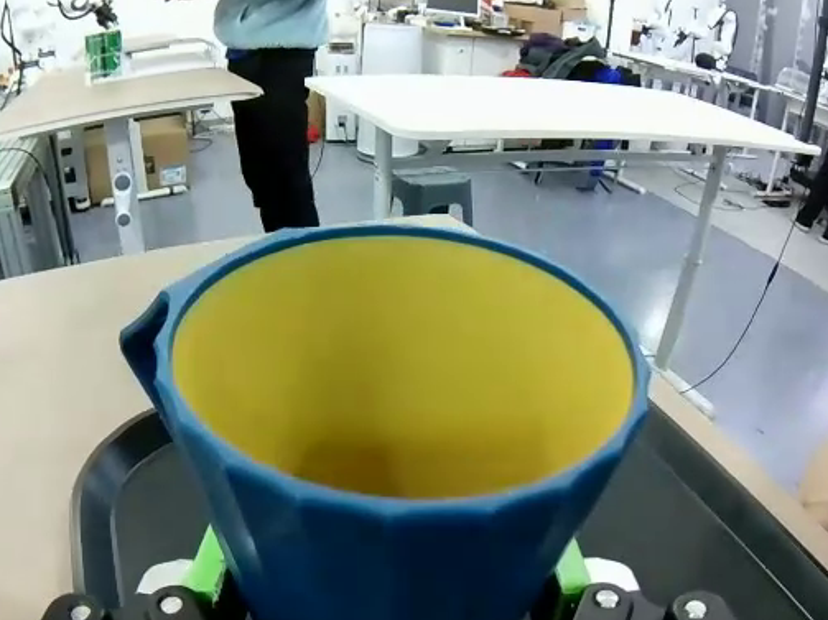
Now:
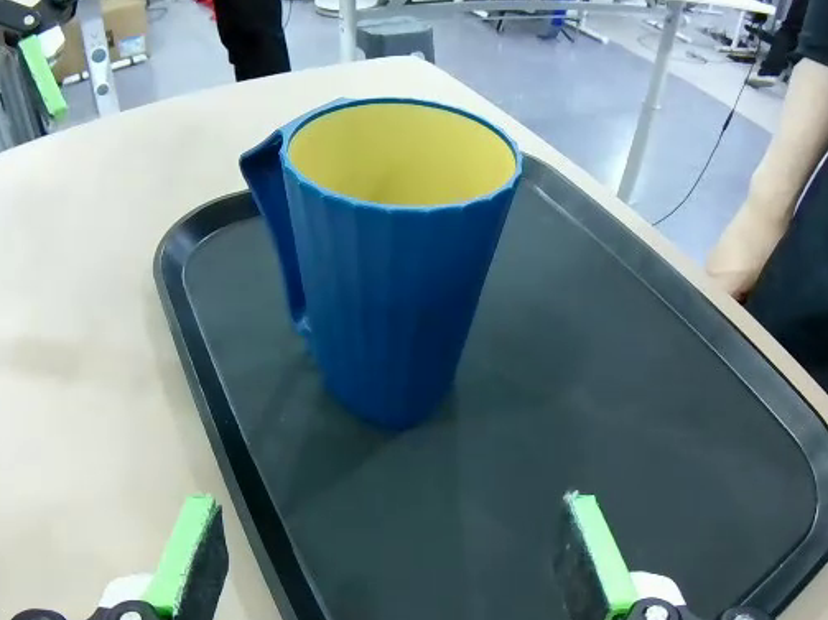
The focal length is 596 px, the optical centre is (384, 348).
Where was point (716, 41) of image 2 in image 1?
[751, 187]
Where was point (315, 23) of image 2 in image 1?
[353, 170]
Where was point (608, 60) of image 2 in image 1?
[645, 210]
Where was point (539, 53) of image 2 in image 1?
[577, 205]
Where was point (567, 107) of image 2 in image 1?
[605, 262]
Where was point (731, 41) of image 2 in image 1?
[766, 186]
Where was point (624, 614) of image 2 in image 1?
on the gripper
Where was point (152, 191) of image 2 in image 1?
[108, 375]
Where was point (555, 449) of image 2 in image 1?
out of view
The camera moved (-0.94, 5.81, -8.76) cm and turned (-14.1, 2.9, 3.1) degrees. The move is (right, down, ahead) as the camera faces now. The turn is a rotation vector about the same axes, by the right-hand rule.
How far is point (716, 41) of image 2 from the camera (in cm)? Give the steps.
Match in image 1: (751, 187)
Lens distortion: too large to triangulate
Depth ≈ 371.2 cm
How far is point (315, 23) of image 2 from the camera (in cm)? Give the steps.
Match in image 1: (353, 170)
Lens distortion: too large to triangulate
Depth ≈ 327.4 cm
